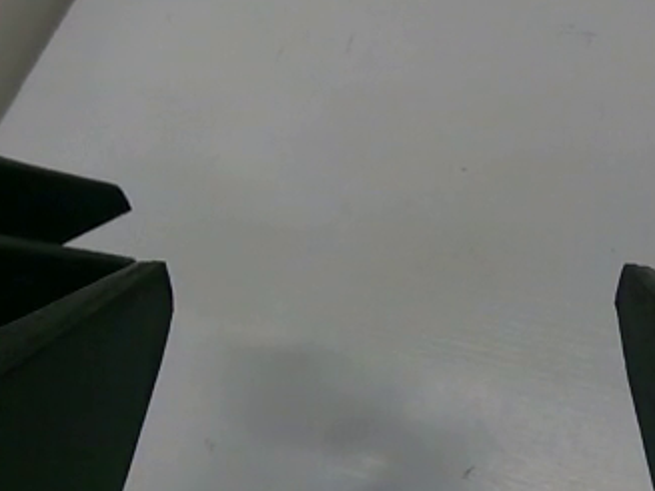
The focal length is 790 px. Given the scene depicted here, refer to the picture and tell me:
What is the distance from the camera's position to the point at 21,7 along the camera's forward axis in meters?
0.826

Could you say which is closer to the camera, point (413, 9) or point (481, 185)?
point (481, 185)

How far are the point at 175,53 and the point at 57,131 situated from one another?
5.05 inches

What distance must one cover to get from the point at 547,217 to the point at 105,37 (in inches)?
19.40

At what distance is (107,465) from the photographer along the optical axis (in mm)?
130

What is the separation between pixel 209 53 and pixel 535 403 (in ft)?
1.351

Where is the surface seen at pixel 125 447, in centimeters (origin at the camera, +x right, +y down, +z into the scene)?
(-3.3, 3.3, 13.8)

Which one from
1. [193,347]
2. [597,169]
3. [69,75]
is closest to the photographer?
[597,169]

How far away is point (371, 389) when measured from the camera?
1.448 ft

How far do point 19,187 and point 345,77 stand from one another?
0.913 feet

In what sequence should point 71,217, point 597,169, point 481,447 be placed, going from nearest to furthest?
point 71,217
point 481,447
point 597,169

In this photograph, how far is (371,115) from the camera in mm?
535

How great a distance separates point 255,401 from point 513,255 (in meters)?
0.175

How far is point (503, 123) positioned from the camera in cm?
47.4

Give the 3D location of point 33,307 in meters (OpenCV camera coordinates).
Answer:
(-0.095, 0.020, 0.270)

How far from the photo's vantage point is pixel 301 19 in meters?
0.619

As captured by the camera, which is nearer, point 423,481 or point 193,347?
point 423,481

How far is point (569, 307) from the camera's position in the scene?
1.319ft

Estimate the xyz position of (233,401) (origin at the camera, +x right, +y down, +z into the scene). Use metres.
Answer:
(-0.055, 0.092, 0.486)

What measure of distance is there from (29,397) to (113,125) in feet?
1.978

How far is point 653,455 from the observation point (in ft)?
0.413

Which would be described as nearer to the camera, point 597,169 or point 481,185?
point 597,169

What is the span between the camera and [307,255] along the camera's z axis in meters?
0.508
